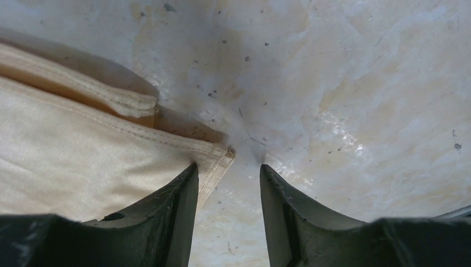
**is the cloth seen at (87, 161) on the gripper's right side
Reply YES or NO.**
NO

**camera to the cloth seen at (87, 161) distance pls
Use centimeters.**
14.3

